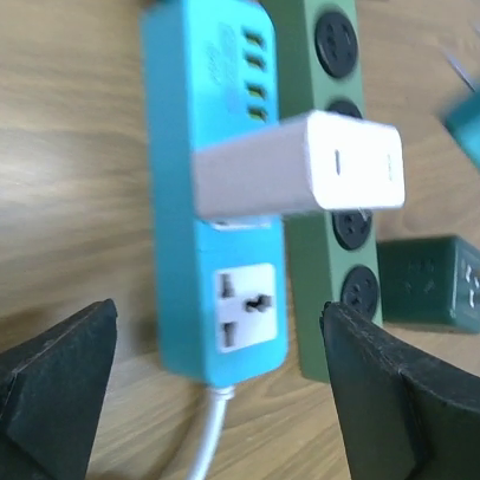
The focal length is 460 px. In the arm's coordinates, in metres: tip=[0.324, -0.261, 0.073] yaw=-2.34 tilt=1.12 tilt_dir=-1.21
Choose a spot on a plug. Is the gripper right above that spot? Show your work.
Plug: at (438, 279)
Going straight down, the gripper lands at: (133, 305)
Gap right in the image ≈ 0.180 m
Gap up in the image ≈ 0.011 m
Image right, in the arm's axes = (cos(yaw), sin(yaw)) = (cos(-2.34), sin(-2.34)) = (-0.696, -0.718)
Image up, in the arm's axes = (-sin(yaw), cos(yaw)) = (0.718, -0.696)
Move = gap right × image right + gap up × image up = 0.180 × (-0.696, -0.718) + 0.011 × (0.718, -0.696) = (-0.117, -0.137) m
Target = tip + move = (0.324, -0.261) + (-0.117, -0.137) = (0.207, -0.398) m
Length of the move = √((-0.117)² + (-0.137)²) = 0.180 m
Lined up (within 0.02 m)? 0.180 ≥ 0.02, so no
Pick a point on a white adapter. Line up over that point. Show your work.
White adapter: at (326, 161)
Going straight down, the gripper lands at: (133, 305)
Gap right in the image ≈ 0.016 m
Gap up in the image ≈ 0.044 m
Image right, in the arm's axes = (cos(yaw), sin(yaw)) = (cos(-2.34), sin(-2.34)) = (-0.696, -0.718)
Image up, in the arm's axes = (-sin(yaw), cos(yaw)) = (0.718, -0.696)
Move = gap right × image right + gap up × image up = 0.016 × (-0.696, -0.718) + 0.044 × (0.718, -0.696) = (0.020, -0.042) m
Target = tip + move = (0.324, -0.261) + (0.020, -0.042) = (0.344, -0.303) m
Length of the move = √(0.020² + (-0.042)²) = 0.047 m
Lined up before moving (within 0.02 m)? 0.047 ≥ 0.02, so no
